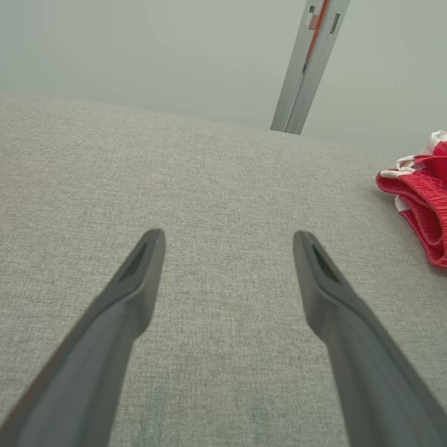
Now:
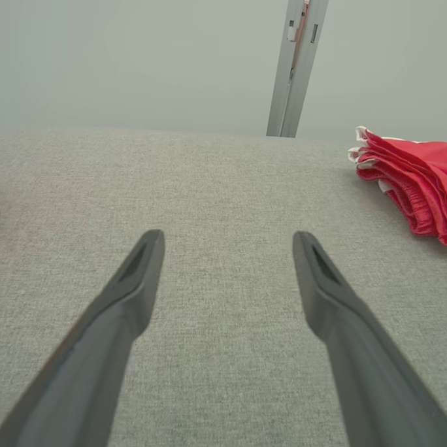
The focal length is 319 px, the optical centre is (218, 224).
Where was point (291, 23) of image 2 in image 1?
[311, 9]
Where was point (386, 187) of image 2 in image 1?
[403, 205]
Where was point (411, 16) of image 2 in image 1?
[439, 17]
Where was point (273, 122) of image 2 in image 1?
[279, 116]
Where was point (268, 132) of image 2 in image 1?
[273, 126]
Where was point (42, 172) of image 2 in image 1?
[13, 149]
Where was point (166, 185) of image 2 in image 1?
[155, 179]
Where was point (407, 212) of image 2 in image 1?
[425, 239]
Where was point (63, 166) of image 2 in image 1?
[37, 145]
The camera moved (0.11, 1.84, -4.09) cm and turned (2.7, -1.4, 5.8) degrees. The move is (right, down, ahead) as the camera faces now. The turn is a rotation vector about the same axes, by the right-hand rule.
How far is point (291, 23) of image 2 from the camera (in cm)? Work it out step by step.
In image 1: (311, 9)
Lens distortion: small
With the camera's turn undone = (311, 9) rotated by (-2.7, 1.4, -5.8) degrees = (296, 21)
Parallax in x = 296 - 291 = 5 px, too small to triangulate
Estimated depth: about 64.9 cm
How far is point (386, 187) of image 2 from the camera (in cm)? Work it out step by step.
In image 1: (403, 205)
Lens distortion: small
With the camera's turn undone = (403, 205) rotated by (-2.7, 1.4, -5.8) degrees = (411, 201)
Parallax in x = 411 - 386 = 25 px
Pixels from centre = 411 - 218 = 193 px
Depth = (focal length * move right - pixels from centre * move ahead) / parallax = (319 * 0.11 - 193 * (-4.09)) / 25 = (35.09 - (-789.37)) / 25 = 824.46 / 25 = 33.0 cm
